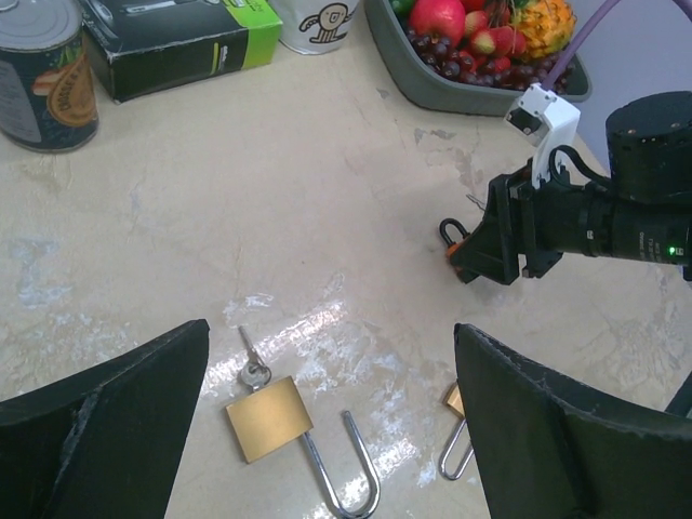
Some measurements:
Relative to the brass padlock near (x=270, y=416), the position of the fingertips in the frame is higher.
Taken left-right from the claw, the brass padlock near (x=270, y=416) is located 2.1 in to the left.
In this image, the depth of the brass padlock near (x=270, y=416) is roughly 12.5 in.
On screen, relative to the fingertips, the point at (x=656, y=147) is higher.
